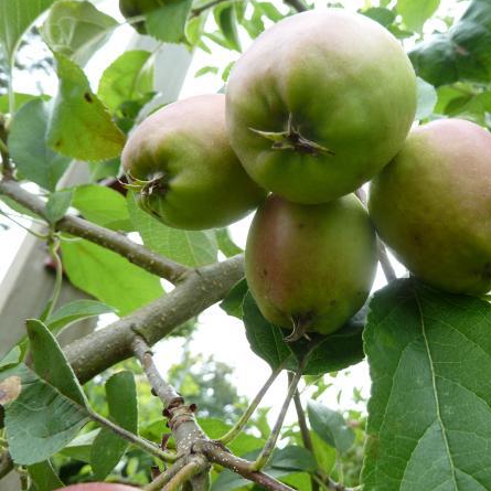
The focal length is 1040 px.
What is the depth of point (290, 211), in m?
0.36
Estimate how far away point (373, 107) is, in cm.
33.3
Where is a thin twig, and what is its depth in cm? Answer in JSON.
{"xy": [278, 424], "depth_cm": 36.9}
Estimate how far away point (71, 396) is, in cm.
38.1
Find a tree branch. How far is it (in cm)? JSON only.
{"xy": [155, 319], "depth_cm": 46.5}
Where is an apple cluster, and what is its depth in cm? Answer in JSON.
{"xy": [318, 164], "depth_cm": 33.7}
